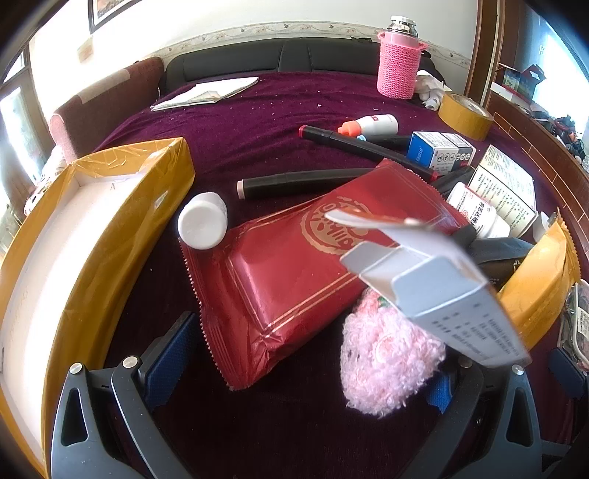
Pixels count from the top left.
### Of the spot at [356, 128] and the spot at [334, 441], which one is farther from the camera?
The spot at [356, 128]

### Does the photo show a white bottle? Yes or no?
Yes

